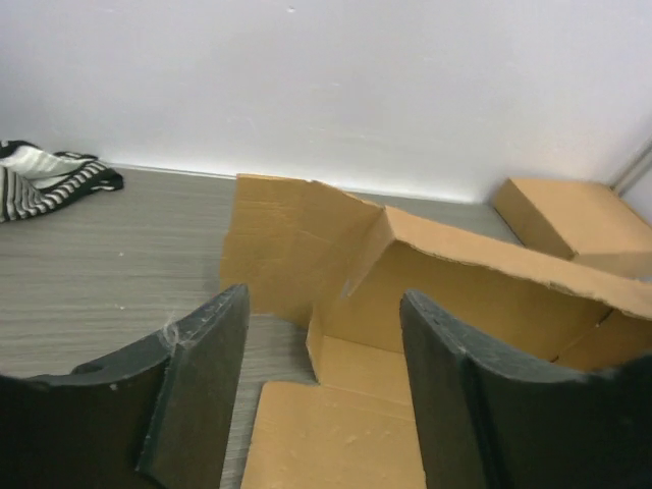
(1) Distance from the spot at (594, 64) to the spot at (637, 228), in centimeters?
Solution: about 30.3 centimeters
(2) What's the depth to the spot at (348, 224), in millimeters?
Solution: about 349 millimeters
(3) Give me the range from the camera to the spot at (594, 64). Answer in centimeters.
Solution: about 59.3 centimeters
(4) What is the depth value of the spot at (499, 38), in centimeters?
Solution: about 53.5 centimeters
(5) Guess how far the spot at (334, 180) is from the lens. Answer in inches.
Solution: about 26.0 inches
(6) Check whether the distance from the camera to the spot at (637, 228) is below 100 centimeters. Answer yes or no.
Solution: yes
